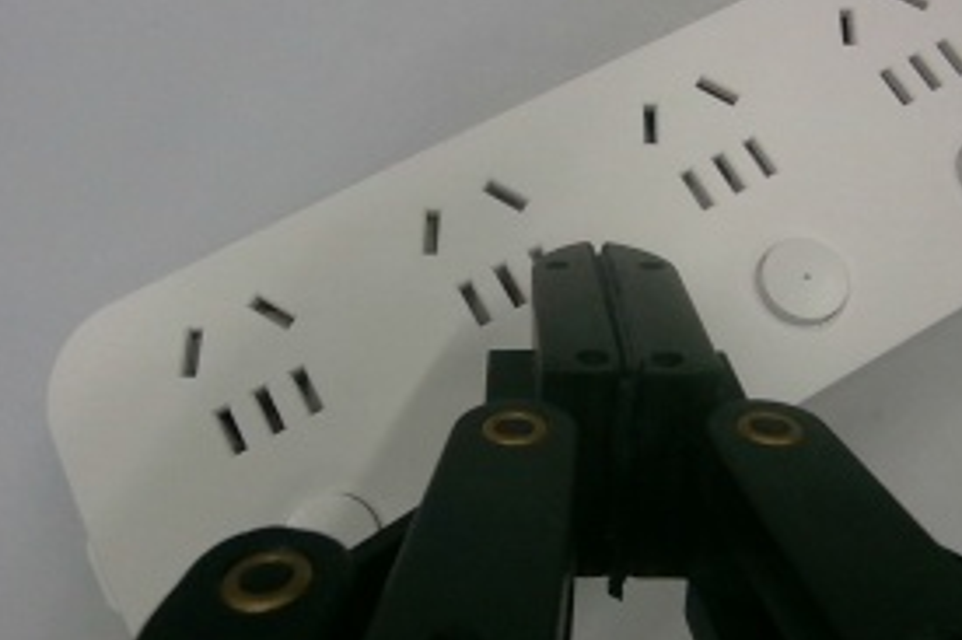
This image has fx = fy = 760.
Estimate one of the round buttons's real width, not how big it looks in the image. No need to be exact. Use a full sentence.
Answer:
The true width of one of the round buttons is 15 mm.
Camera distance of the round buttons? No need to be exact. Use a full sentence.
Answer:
Measured from the camera, the round buttons are 123 mm away.
